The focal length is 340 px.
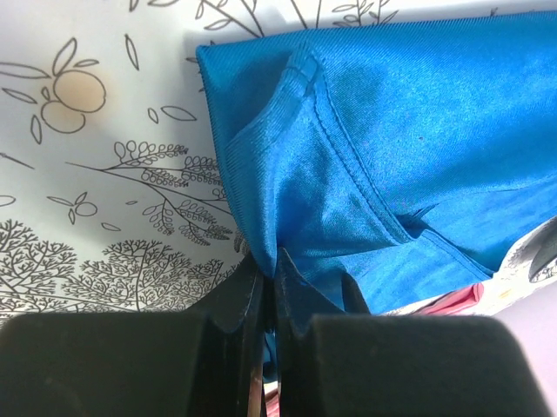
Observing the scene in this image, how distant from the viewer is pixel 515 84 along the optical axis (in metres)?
0.116

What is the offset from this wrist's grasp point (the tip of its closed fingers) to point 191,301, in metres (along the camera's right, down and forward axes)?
(-0.037, 0.025, 0.012)

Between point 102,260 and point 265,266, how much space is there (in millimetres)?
56

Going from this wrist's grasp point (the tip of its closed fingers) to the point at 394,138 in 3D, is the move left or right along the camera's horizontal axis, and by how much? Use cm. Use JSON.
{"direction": "right", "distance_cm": 4.4}

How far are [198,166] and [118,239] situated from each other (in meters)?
0.037

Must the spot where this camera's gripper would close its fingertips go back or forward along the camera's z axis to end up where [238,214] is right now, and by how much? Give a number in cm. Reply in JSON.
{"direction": "back", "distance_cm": 4.2}

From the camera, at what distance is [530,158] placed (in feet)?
0.488

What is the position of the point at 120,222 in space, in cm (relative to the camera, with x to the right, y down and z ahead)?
(-4.7, 0.3, 10.6)

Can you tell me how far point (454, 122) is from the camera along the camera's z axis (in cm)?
12.1

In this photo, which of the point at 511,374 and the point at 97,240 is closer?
the point at 511,374

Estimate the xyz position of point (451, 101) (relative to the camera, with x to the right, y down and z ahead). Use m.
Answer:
(0.060, -0.037, 0.112)

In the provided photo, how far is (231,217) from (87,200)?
0.159 ft

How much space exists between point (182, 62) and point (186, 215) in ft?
0.174

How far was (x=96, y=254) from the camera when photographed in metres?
0.112

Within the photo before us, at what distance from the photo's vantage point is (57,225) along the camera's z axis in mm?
97

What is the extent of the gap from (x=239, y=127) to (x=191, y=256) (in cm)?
6.3

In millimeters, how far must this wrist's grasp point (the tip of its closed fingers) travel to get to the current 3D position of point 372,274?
82

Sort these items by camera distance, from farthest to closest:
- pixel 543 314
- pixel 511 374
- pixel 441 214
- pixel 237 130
pixel 543 314 > pixel 441 214 > pixel 237 130 > pixel 511 374

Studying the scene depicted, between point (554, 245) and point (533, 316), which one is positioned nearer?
point (554, 245)

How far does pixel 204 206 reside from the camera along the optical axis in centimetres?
11.5

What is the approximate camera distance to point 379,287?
0.724 feet

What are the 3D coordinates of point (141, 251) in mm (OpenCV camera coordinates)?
(-46, 14, 120)

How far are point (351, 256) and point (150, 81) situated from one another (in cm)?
12.3

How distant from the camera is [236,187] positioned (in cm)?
10.2

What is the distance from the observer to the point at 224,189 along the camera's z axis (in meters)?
0.106

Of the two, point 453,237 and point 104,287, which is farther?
point 453,237

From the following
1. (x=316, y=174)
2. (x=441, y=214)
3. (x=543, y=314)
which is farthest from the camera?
(x=543, y=314)
